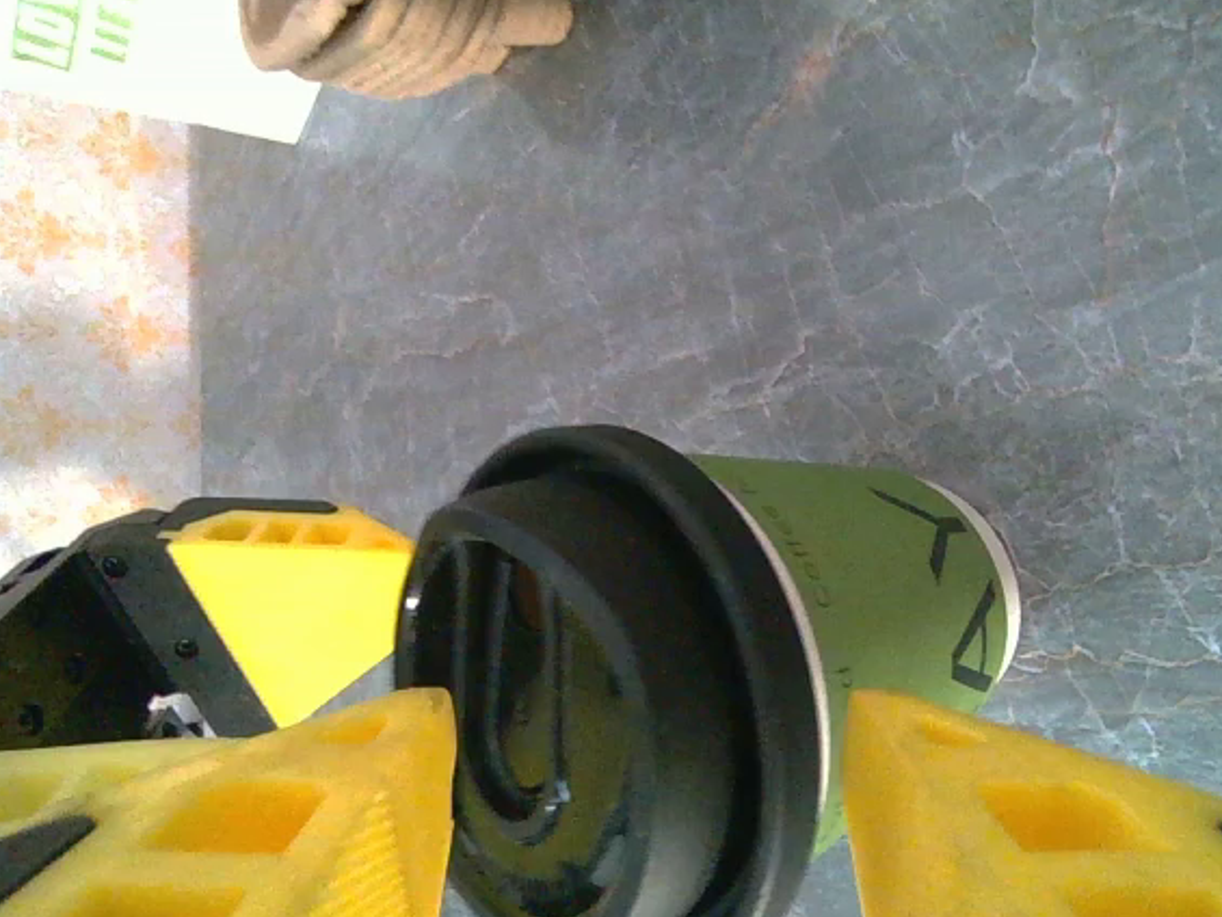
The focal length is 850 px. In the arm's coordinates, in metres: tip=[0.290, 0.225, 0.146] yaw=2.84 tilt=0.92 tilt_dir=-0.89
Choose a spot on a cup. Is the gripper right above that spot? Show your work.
Cup: at (898, 572)
Going straight down, the gripper lands at: (782, 686)
Gap right in the picture ≈ -0.010 m, ignoring height (the point only appears right of the landing spot because of the viewpoint)
Gap up in the picture ≈ 0.008 m
Picture right, in the arm's axes = (cos(yaw), sin(yaw)) = (cos(2.84), sin(2.84)) = (-0.955, 0.297)
Picture up, in the arm's axes = (-sin(yaw), cos(yaw)) = (-0.297, -0.955)
Move = gap right × picture right + gap up × picture up = -0.010 × (-0.955, 0.297) + 0.008 × (-0.297, -0.955) = (0.007, -0.011) m
Goal = tip + move = (0.290, 0.225) + (0.007, -0.011) = (0.297, 0.214) m
Distance to move = √(0.007² + (-0.011)²) = 0.013 m
Lined up (within 0.02 m)? 0.013 < 0.02, so yes
